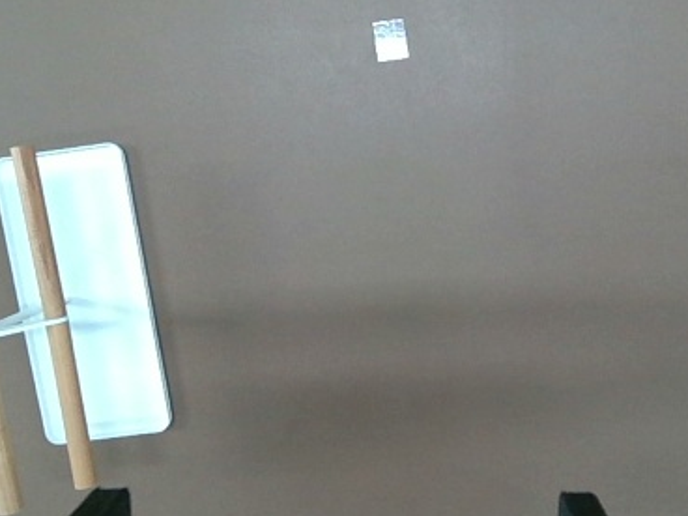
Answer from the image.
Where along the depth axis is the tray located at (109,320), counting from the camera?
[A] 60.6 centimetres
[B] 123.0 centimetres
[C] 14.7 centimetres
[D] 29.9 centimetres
A
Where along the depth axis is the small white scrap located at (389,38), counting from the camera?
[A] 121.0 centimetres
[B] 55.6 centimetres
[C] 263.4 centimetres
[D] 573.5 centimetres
B
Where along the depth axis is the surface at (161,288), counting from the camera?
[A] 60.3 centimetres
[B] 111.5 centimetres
A
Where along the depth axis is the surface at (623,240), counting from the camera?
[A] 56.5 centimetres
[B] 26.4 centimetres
A
